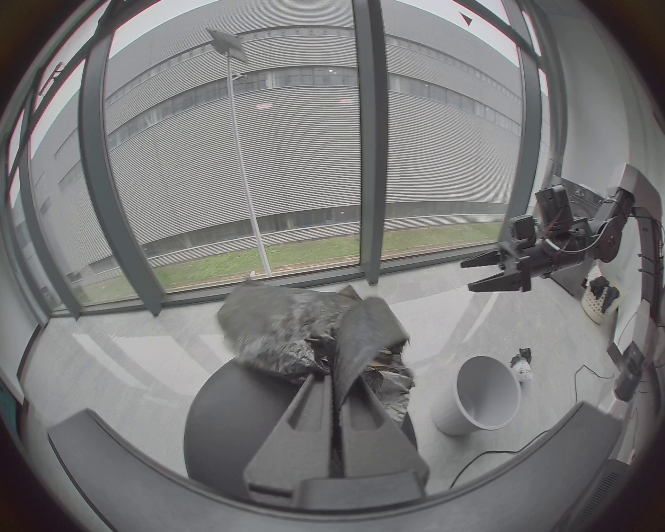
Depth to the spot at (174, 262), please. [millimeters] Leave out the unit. 822
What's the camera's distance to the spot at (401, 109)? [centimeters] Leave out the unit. 66.1
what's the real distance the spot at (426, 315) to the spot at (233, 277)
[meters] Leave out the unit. 1.059
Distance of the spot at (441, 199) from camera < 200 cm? yep
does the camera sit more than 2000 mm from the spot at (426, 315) nope
